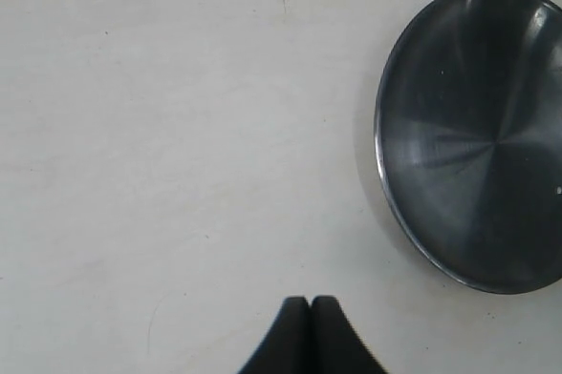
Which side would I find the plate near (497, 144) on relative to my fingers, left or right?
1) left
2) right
2
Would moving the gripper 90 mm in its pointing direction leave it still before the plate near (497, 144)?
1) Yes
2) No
1
